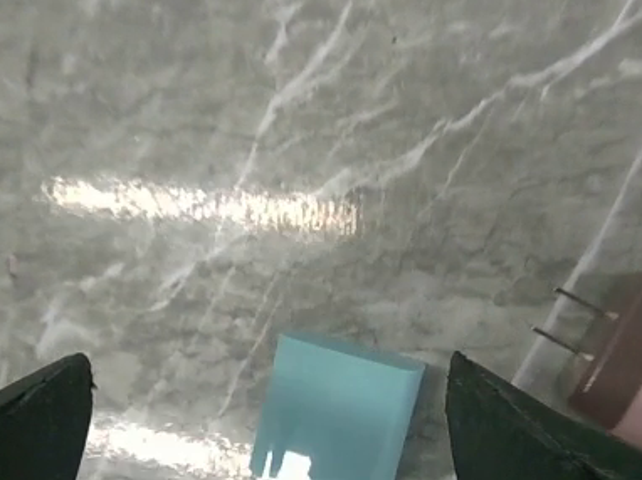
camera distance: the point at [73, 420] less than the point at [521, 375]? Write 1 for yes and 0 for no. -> 1
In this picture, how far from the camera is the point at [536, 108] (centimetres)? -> 20.1 centimetres
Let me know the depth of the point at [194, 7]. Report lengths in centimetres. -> 22.4 centimetres
